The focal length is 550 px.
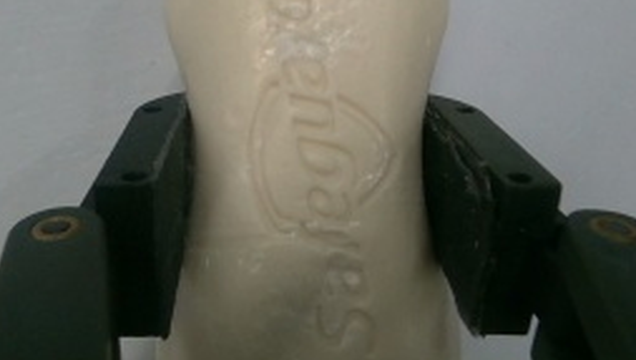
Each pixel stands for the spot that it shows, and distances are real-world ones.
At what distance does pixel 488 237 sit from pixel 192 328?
0.050 m

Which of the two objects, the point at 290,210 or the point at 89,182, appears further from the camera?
the point at 89,182

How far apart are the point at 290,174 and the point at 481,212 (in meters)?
0.031

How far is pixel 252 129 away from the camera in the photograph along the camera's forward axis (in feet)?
0.305

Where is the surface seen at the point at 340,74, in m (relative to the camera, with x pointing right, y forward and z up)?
(0.004, 0.094, 0.018)

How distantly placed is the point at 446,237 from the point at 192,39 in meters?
0.057

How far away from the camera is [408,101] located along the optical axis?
99 mm

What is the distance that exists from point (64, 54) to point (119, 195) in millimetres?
64

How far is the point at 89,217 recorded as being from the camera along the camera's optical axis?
0.075 m

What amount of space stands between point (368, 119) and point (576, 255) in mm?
38

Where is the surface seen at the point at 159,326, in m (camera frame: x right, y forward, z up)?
(-0.024, 0.081, -0.022)

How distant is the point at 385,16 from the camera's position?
0.097 meters

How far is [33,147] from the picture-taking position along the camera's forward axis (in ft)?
0.387

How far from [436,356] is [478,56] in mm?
71

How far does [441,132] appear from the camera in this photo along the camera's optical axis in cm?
9.8

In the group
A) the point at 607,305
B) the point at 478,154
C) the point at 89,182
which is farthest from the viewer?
the point at 89,182

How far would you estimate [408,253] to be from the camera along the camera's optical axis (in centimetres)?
9.7

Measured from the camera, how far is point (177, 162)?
8.9 cm

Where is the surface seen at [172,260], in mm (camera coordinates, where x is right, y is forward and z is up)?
(-24, 87, -13)

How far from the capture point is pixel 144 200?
0.075 metres

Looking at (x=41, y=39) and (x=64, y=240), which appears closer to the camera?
(x=64, y=240)

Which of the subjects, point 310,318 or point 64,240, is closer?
point 64,240

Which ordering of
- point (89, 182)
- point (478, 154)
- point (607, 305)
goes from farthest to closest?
1. point (89, 182)
2. point (478, 154)
3. point (607, 305)
